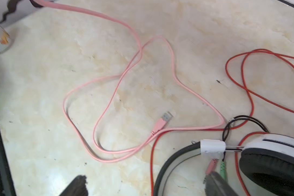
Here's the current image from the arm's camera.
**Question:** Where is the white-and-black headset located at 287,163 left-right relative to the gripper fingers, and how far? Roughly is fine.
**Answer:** 16 centimeters to the right

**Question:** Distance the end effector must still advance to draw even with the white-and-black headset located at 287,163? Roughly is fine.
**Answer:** 8 centimeters

